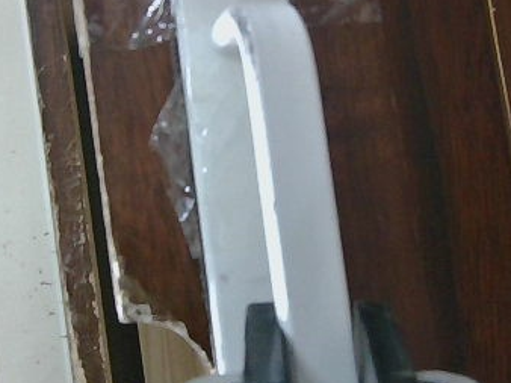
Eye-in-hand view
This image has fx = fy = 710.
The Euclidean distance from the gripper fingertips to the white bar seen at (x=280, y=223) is 3.7 cm.
